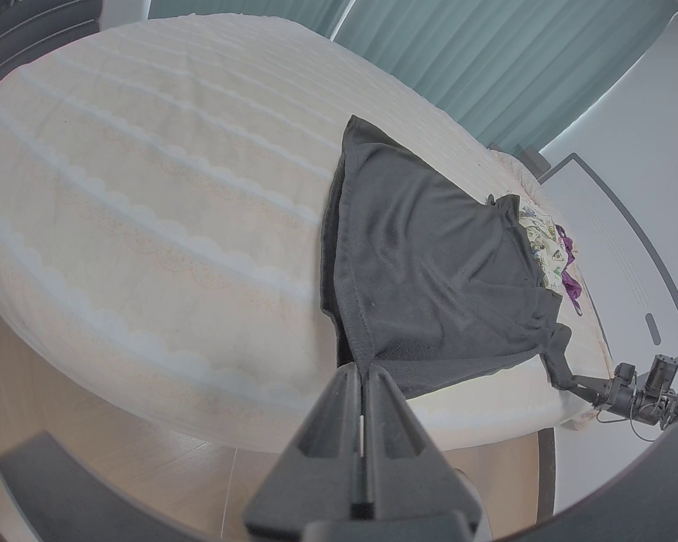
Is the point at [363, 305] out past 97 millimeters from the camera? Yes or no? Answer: yes
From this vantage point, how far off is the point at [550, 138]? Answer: Approximately 1205 millimeters.
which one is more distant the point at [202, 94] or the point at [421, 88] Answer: Looks like the point at [421, 88].
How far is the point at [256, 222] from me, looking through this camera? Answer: 186 millimeters.
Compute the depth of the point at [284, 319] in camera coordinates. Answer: It's 160 millimeters away.
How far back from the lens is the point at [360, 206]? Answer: Estimated at 244 millimeters.
